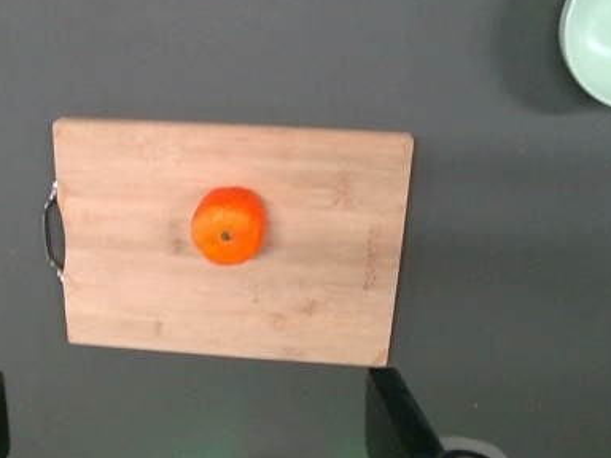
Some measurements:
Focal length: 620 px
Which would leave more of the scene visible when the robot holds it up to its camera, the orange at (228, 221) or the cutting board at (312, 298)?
The orange.

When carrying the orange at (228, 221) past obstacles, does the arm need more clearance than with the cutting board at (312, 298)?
No.

